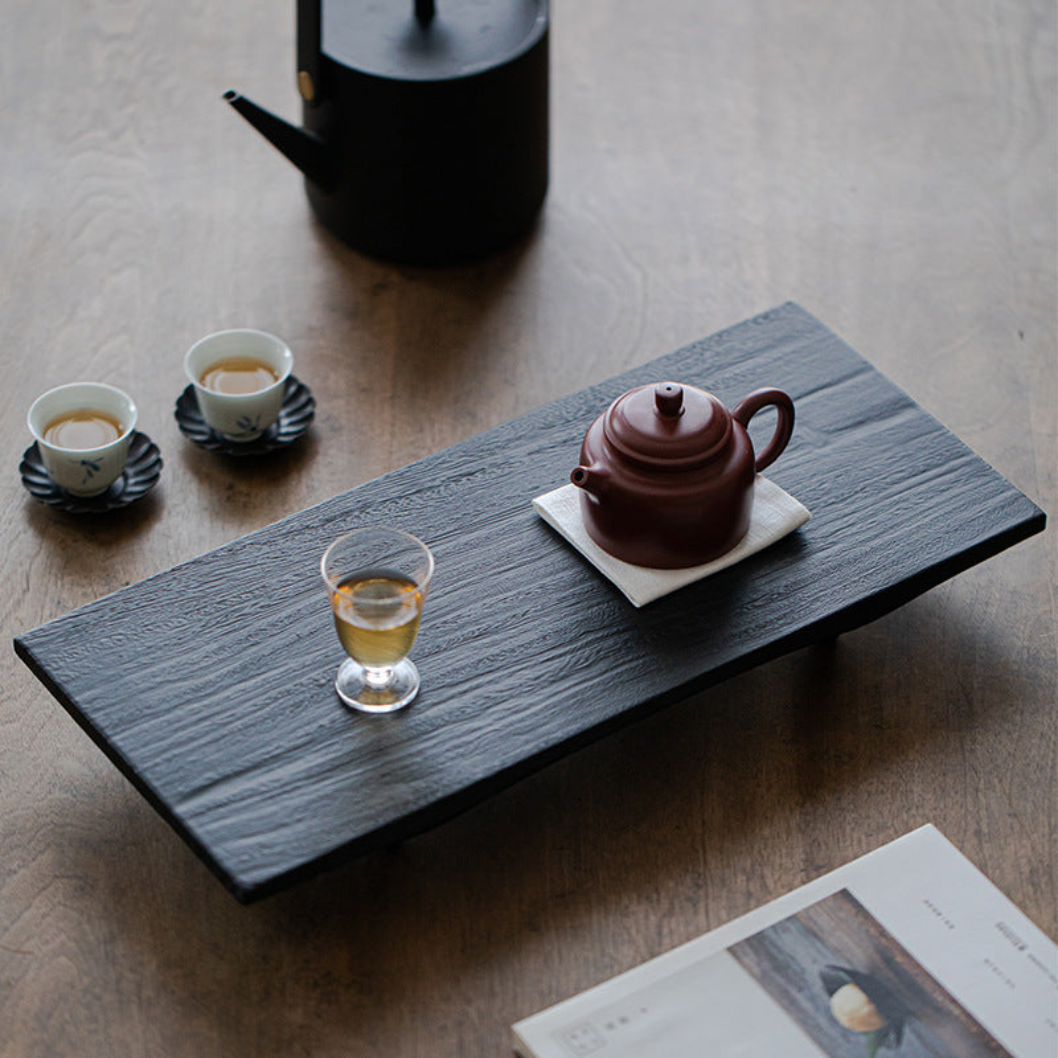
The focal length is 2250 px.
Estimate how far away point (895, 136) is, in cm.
151.9
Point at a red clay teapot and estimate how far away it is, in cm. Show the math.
Pixel: (673, 472)
Opposite edges: (586, 528), (787, 398)
Size in pixels = sqrt((787 - 586)^2 + (528 - 398)^2) = 239 px
True size ≈ 11.5 cm
Depth = focal length * true size / size in pixels = 2250 * 11.5 / 239 = 108.3 cm
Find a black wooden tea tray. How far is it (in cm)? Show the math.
Pixel: (507, 614)
Opposite edges: (102, 749), (975, 455)
Size in pixels = sqrt((975 - 102)^2 + (749 - 455)^2) = 921 px
True size ≈ 44.2 cm
Depth = focal length * true size / size in pixels = 2250 * 44.2 / 921 = 108.0 cm
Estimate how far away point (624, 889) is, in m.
1.061
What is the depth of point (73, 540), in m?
1.222
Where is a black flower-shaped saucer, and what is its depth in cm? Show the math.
Pixel: (106, 500)
Opposite edges: (27, 488), (160, 472)
Size in pixels = sqrt((160 - 27)^2 + (488 - 472)^2) = 134 px
True size ≈ 7.4 cm
Depth = focal length * true size / size in pixels = 2250 * 7.4 / 134 = 124.3 cm
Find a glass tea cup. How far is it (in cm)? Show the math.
Pixel: (377, 614)
Opposite edges: (377, 528), (377, 712)
Size in pixels = 712 - 528 = 184 px
True size ≈ 8.5 cm
Depth = focal length * true size / size in pixels = 2250 * 8.5 / 184 = 103.9 cm
